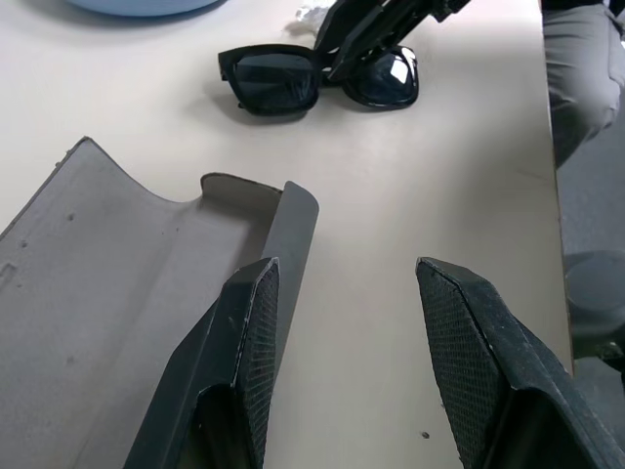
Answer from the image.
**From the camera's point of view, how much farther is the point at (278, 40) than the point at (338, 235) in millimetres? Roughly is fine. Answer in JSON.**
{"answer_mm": 109}

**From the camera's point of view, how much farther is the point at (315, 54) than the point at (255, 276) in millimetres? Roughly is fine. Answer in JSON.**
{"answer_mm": 167}

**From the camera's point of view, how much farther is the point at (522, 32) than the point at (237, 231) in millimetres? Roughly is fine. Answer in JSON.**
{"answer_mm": 138}

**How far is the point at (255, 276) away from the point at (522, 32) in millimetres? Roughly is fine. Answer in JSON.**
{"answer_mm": 374}

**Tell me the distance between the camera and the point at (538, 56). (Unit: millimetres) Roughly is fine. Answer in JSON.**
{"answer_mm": 313}

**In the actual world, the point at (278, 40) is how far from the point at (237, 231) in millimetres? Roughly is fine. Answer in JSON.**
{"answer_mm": 190}

